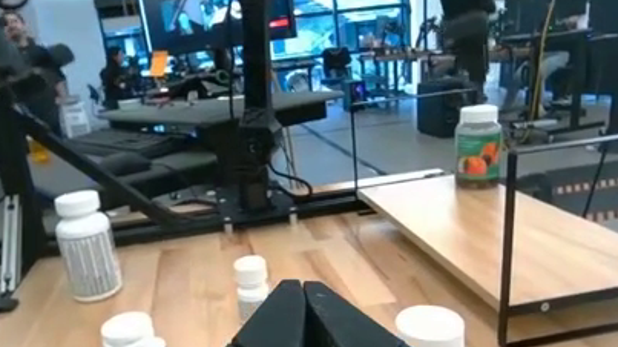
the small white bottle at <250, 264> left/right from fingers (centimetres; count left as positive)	2
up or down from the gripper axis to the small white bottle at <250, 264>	down
